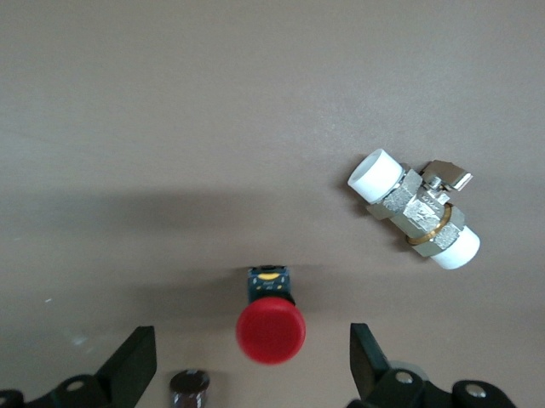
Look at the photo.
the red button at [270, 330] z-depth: 18 cm
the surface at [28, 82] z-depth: 23 cm
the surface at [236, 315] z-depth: 26 cm
